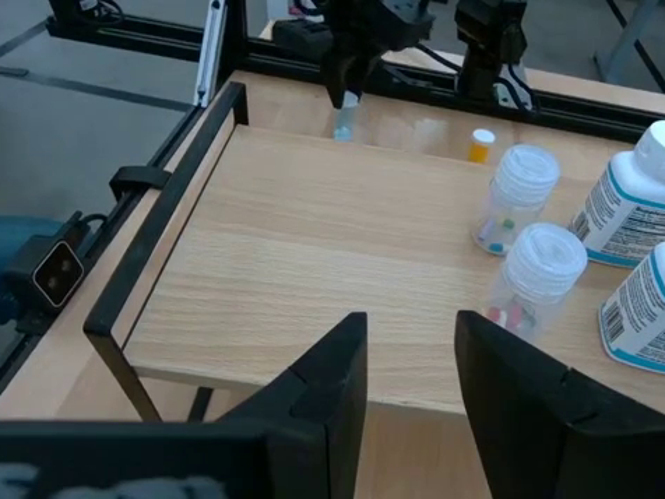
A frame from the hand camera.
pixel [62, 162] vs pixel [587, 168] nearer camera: pixel [587, 168]
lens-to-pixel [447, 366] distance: 21.8 cm
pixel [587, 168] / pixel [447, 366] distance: 48.8 cm
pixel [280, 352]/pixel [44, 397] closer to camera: pixel [280, 352]
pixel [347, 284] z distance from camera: 24.8 cm
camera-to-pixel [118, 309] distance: 19.4 cm
